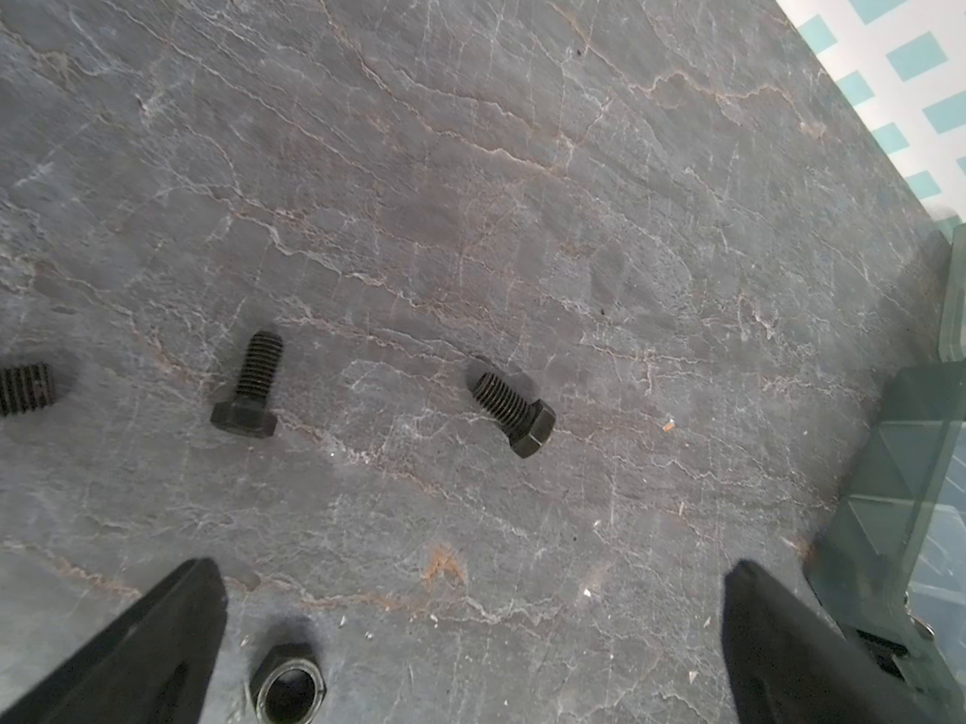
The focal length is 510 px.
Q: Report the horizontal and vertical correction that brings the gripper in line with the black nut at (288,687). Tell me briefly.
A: About 5.8 cm left and 9.2 cm down.
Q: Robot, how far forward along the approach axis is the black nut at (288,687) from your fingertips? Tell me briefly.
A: Roughly 3.5 cm ahead of the tips.
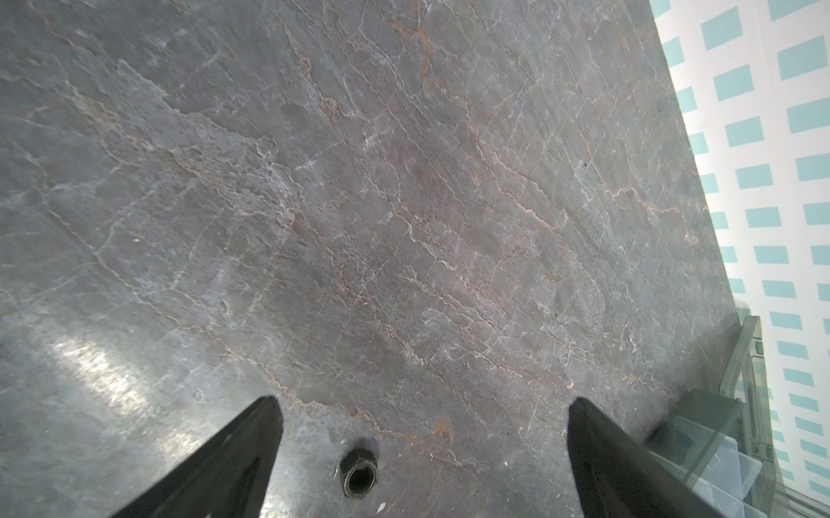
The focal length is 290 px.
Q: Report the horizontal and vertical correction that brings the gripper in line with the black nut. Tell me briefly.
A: About 3.5 cm left and 9.4 cm down.
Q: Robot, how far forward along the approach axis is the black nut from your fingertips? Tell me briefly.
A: Roughly 3.8 cm ahead of the tips.
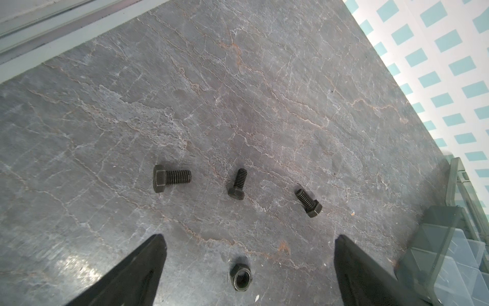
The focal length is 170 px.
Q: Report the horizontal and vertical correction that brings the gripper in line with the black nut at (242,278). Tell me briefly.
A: About 0.5 cm left and 11.6 cm down.
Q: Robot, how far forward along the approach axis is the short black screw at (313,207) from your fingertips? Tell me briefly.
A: Roughly 10.7 cm ahead of the tips.
